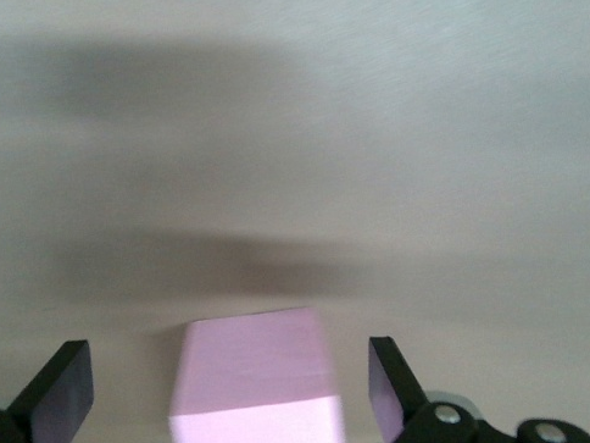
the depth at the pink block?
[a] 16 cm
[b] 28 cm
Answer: a
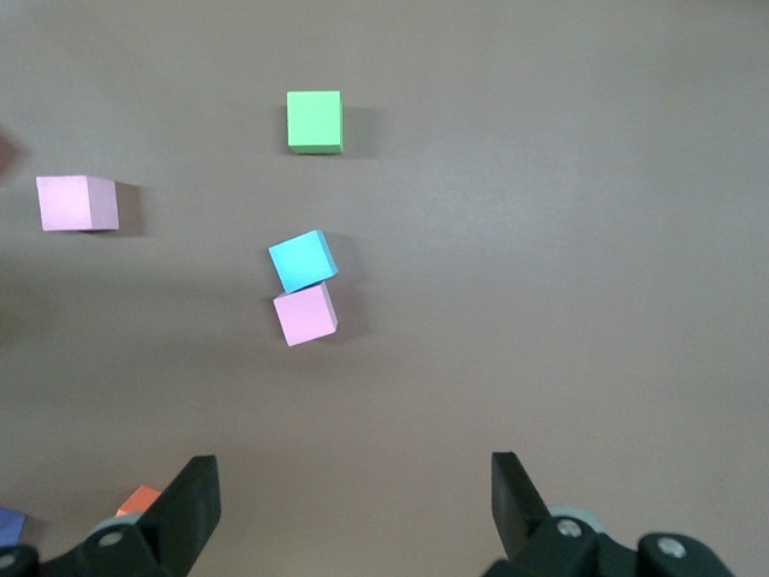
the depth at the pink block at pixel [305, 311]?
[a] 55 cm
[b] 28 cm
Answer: a
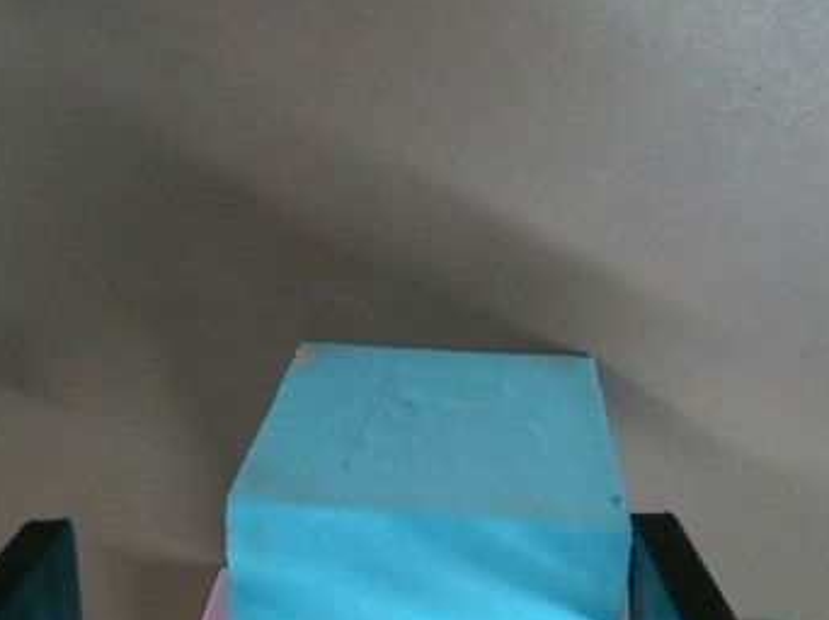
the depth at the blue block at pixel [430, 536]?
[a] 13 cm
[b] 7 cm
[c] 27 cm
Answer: a
